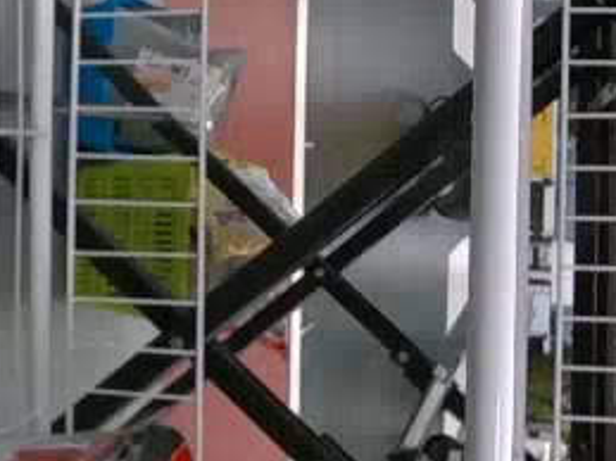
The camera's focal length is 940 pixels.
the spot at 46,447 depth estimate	42.4 cm
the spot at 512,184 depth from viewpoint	23.3 cm
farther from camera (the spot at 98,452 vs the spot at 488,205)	The spot at 98,452
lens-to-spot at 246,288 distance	68.7 cm
